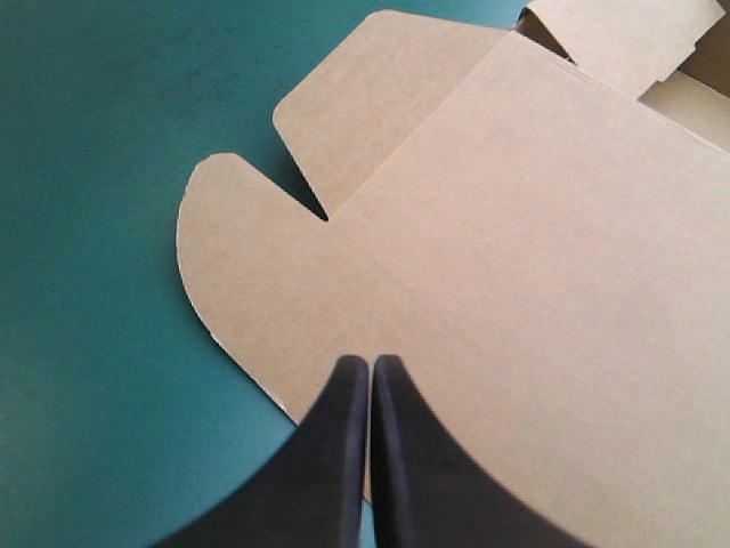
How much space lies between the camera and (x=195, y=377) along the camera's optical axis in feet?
1.087

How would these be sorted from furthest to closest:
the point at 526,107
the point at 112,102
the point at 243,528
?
the point at 112,102 > the point at 526,107 > the point at 243,528

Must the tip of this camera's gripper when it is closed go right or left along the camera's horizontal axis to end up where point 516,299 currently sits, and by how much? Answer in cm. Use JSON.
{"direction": "right", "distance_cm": 8.3}

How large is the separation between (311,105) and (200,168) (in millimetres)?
94

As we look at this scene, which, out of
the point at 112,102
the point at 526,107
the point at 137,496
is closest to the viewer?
the point at 137,496

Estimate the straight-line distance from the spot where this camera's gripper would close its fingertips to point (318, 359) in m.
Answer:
0.210

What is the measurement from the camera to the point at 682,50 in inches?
16.81

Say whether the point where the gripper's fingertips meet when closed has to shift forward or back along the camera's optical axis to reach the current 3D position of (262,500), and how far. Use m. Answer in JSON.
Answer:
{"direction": "back", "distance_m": 0.054}

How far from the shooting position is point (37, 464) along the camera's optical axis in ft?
0.986

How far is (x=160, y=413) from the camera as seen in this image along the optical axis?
0.318 meters

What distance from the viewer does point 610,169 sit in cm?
32.7

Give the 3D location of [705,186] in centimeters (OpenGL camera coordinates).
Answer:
(18.6, 3.3, -31.0)

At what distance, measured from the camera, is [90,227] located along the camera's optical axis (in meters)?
0.383

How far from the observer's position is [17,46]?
0.474 meters

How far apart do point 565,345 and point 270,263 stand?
18.0cm

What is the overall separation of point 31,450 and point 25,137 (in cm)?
23.5

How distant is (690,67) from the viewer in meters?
0.512

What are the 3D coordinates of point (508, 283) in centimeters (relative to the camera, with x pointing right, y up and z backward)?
(8.1, -2.0, -31.7)

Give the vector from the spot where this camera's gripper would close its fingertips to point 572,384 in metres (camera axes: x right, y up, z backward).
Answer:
(0.105, -0.037, -0.166)

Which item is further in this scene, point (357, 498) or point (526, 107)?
point (526, 107)

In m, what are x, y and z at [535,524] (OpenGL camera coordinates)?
(0.019, -0.031, -0.064)

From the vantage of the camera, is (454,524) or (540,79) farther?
(540,79)

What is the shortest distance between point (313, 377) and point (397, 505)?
0.261 m

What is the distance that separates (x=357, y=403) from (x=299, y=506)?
30mm

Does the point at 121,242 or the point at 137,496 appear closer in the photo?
the point at 137,496

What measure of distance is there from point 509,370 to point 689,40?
1.025 feet

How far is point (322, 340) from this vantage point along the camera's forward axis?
0.331m
